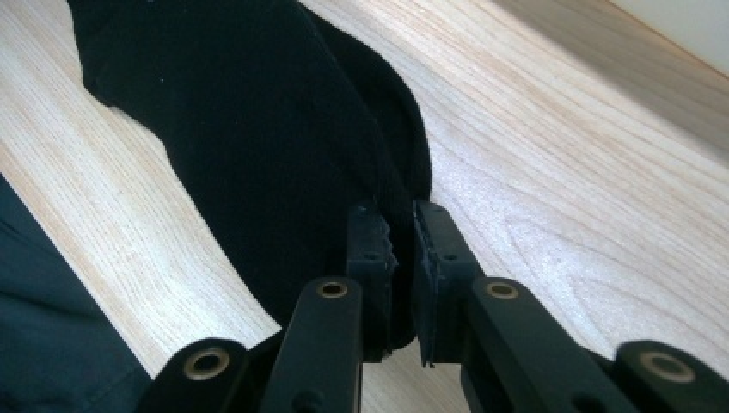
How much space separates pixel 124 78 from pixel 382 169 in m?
0.128

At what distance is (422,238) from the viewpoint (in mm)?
82

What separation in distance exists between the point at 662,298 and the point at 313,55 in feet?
0.439

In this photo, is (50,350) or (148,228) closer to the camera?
(148,228)

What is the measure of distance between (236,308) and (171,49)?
0.341 ft

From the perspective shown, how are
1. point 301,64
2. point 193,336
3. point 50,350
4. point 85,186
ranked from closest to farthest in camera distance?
point 301,64 → point 193,336 → point 85,186 → point 50,350

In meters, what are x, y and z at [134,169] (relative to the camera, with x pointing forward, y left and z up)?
(0.160, 0.098, 0.016)

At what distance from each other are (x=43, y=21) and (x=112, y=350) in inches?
6.77

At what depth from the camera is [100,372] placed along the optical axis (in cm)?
20.0

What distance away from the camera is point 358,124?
4.23 inches

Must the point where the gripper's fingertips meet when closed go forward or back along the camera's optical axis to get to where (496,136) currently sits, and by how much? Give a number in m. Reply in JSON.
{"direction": "forward", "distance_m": 0.023}

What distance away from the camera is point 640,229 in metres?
0.122

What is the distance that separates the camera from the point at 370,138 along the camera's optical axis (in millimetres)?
104

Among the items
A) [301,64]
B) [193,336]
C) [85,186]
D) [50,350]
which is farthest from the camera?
[50,350]

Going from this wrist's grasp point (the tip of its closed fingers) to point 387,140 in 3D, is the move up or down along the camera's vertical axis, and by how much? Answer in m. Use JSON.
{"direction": "up", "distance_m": 0.027}

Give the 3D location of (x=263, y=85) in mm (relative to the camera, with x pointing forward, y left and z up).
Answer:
(125, 33, 40)

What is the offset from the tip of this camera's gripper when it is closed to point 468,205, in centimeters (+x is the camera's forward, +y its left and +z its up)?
(2.1, -2.8, 0.7)

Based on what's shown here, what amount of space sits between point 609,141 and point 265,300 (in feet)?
0.423

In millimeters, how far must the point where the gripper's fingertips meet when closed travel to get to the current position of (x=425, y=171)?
23

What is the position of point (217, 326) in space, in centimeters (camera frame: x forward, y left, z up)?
(14.1, 5.6, -4.6)

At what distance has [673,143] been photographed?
0.125m

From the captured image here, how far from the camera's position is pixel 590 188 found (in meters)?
0.127

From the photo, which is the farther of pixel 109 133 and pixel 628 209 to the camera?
pixel 109 133

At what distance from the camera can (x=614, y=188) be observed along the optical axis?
0.412 ft

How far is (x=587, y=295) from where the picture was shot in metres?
0.122

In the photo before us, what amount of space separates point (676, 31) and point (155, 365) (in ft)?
0.717
